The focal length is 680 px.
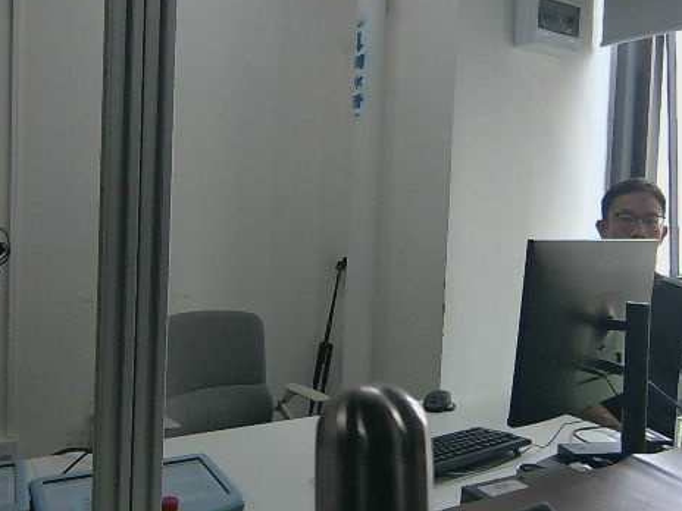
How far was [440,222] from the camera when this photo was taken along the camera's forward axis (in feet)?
8.35

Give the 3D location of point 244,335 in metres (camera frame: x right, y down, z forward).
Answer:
(-0.325, 0.270, 2.302)

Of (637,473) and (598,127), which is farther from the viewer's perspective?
(598,127)

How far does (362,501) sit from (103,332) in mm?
556

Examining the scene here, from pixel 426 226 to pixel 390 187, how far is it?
255 mm

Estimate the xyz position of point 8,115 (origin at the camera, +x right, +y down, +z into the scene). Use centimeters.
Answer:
(-115.4, -48.7, 233.7)

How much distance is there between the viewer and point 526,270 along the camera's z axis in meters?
1.13

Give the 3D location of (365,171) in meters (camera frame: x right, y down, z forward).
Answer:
(0.096, -0.338, 2.728)

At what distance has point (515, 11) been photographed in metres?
2.64

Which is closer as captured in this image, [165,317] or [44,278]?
[165,317]

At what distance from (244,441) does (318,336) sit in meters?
1.69

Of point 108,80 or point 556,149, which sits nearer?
point 108,80

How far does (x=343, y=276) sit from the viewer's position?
3.09m

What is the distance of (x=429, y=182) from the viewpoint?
101.57 inches

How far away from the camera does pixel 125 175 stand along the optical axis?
621 millimetres

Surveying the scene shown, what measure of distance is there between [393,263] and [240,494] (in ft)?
5.62

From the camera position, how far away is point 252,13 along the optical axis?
9.193 ft

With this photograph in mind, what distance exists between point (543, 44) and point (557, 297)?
179.3 cm

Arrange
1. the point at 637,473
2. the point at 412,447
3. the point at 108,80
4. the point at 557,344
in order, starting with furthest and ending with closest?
the point at 557,344
the point at 637,473
the point at 108,80
the point at 412,447

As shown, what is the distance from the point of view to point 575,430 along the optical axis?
5.173 feet

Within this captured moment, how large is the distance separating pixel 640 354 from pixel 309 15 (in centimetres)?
219.8

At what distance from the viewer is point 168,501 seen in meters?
1.01

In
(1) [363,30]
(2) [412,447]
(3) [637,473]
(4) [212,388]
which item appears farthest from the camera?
(1) [363,30]
